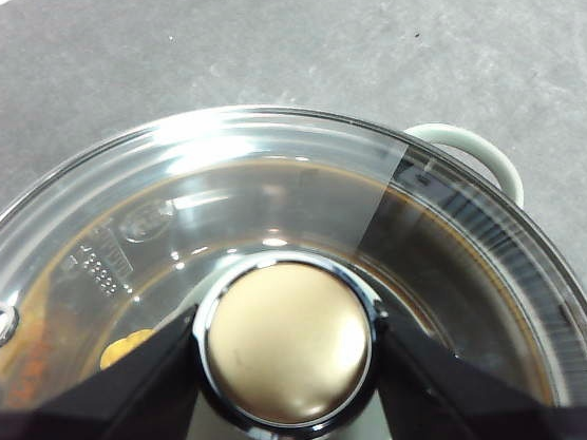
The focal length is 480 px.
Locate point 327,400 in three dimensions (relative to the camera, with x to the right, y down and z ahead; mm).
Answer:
(7, 38, 100)

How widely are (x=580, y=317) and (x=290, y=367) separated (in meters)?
0.142

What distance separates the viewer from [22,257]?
0.182m

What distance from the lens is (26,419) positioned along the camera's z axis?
0.056 meters

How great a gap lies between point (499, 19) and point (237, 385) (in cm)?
49.2

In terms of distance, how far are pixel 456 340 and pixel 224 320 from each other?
15.4 centimetres

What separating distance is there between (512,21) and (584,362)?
39.7cm

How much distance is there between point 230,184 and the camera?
0.220 m

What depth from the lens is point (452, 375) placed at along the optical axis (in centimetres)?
9.0

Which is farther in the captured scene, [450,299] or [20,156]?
[20,156]

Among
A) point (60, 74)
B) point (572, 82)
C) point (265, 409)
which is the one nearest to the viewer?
point (265, 409)

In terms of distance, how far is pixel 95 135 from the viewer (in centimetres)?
38.0

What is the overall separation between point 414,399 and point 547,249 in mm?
132

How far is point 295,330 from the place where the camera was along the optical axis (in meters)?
0.105

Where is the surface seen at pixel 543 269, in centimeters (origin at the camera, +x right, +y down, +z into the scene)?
(10.1, 2.0, 19.7)

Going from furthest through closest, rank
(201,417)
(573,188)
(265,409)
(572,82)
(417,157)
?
1. (572,82)
2. (573,188)
3. (417,157)
4. (201,417)
5. (265,409)

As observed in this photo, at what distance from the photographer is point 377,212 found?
224 mm

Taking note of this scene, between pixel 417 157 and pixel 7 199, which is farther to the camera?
pixel 7 199

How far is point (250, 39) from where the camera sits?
444 millimetres

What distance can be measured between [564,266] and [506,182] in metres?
0.053

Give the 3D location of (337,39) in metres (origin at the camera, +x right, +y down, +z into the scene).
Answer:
(0.041, -0.169, 0.451)

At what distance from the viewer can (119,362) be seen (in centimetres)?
9.7

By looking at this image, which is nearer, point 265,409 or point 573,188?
point 265,409
